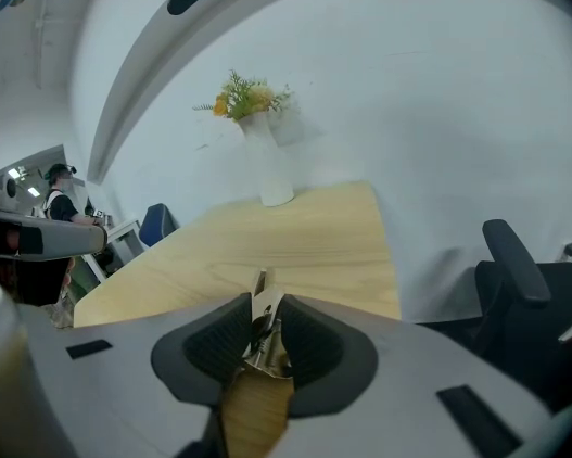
the spot at pixel (297, 290) range from camera:
19.1 cm.
camera range to the spot at pixel (399, 261):
54.5 cm.
the spot at pixel (134, 124) camera depth:
65.4 cm.
which nearer the spot at pixel (345, 207) or the spot at pixel (275, 213):
The spot at pixel (345, 207).
point-to-point distance the spot at pixel (134, 124)–the spot at pixel (408, 177):
143.8 cm.
the spot at pixel (269, 165) camera range:
40.5 cm.
